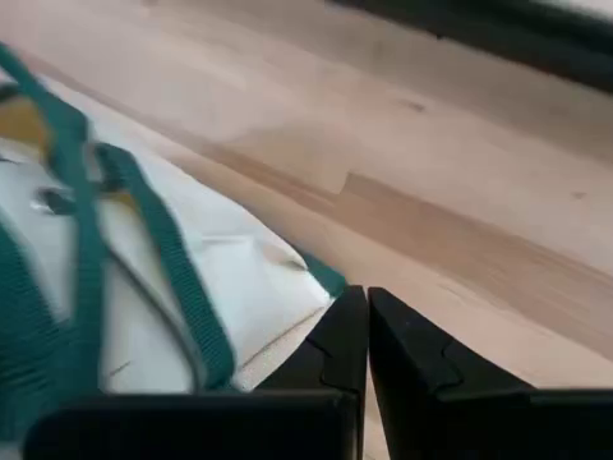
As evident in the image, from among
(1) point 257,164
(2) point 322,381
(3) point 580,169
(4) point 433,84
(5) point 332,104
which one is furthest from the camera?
(1) point 257,164

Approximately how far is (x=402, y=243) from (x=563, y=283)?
0.073m

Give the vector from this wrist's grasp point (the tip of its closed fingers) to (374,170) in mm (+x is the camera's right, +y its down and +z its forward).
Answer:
(16, -48, 94)

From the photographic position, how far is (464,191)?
0.186m

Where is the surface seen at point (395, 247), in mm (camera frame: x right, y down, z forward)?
(44, 8, 203)

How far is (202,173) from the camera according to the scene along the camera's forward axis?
245mm

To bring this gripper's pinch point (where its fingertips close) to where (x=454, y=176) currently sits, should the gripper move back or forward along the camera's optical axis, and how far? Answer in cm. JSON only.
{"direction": "forward", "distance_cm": 7.9}

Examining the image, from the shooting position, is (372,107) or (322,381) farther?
(372,107)

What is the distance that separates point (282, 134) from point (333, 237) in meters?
0.060

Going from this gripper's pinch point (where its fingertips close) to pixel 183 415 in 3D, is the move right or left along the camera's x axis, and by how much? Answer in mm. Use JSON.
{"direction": "left", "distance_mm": 28}

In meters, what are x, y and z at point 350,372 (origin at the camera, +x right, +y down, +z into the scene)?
(0.007, 0.021, 0.062)

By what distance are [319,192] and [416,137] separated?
0.056 meters

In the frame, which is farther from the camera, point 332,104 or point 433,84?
point 332,104

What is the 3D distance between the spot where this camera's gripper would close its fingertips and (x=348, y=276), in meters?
0.107

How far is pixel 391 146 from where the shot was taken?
0.197m

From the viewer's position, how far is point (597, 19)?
149 mm

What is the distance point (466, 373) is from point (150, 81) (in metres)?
0.251

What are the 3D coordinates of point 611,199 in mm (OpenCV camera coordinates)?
(126, -12, 162)

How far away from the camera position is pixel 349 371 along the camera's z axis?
6.3cm

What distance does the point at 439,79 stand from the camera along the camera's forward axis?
185 millimetres

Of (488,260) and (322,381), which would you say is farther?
(488,260)

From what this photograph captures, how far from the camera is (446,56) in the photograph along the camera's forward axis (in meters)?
0.182

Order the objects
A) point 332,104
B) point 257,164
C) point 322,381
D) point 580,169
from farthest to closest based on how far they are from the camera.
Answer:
point 257,164
point 332,104
point 580,169
point 322,381

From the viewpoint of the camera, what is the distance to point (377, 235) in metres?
0.206

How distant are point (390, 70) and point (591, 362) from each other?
15.9 centimetres

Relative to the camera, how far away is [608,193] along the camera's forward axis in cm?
16.2

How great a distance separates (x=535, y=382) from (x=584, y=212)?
0.080m
